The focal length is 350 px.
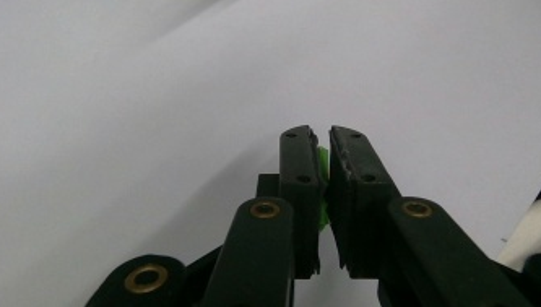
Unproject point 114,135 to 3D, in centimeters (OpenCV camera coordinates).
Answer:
(-5.2, -0.6, 12.3)

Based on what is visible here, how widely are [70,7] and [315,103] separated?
0.320ft

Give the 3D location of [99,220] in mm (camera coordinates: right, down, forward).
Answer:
(-53, 21, 113)

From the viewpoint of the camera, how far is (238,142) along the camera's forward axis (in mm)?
128

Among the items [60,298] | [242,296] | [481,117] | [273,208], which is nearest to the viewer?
[242,296]

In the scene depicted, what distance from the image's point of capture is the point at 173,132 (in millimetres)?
126

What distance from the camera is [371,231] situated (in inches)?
3.14

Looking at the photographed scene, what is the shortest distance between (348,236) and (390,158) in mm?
63

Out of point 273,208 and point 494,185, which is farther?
point 494,185

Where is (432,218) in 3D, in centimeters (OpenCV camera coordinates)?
(3.3, 1.3, 6.8)

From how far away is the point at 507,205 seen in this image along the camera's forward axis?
5.33 inches

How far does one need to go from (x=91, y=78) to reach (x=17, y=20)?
3.4 cm

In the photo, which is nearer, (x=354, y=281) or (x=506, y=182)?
(x=354, y=281)

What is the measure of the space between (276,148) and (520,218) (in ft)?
0.34

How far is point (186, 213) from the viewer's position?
0.385 feet

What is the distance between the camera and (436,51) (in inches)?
6.11

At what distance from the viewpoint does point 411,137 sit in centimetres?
13.9

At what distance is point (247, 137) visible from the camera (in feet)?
0.42

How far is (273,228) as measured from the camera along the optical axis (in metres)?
0.07

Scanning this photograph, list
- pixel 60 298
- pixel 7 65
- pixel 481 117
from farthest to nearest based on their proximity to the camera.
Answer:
pixel 481 117, pixel 7 65, pixel 60 298

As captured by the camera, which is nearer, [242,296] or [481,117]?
[242,296]

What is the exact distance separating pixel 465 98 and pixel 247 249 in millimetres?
131

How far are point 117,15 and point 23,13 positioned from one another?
31 millimetres
